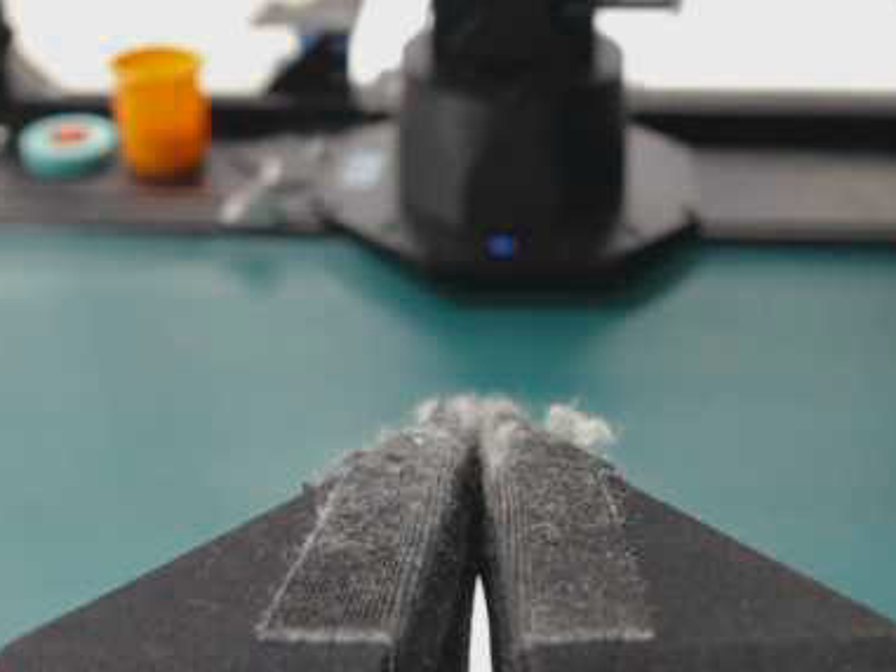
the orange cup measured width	5.8 cm
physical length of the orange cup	9.1 cm
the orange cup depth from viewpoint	97.5 cm
